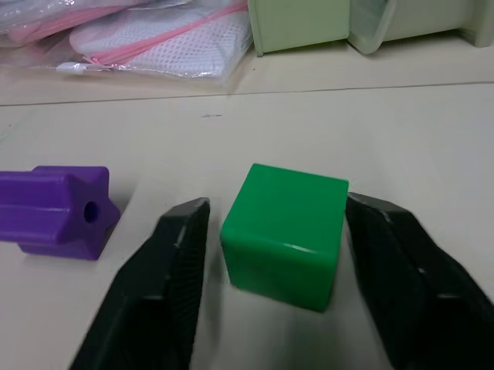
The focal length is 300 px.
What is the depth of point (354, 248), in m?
0.10
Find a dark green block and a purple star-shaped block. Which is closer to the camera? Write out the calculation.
Dark green block: pixel (285, 231), depth ≈ 7.3 cm
Purple star-shaped block: pixel (58, 208), depth ≈ 9.3 cm
Depths: 7.3 < 9.3
Closer to the camera: dark green block
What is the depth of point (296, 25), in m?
0.19
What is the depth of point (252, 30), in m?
0.19
